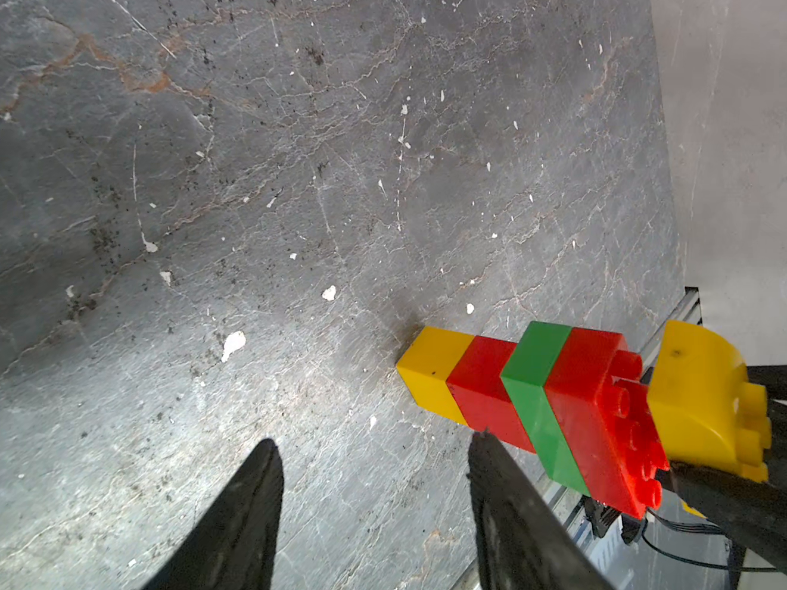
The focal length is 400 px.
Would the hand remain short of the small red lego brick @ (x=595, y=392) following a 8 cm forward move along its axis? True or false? False
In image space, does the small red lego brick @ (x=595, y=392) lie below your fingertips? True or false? False
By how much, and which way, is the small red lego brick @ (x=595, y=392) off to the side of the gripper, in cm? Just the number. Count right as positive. 7.6
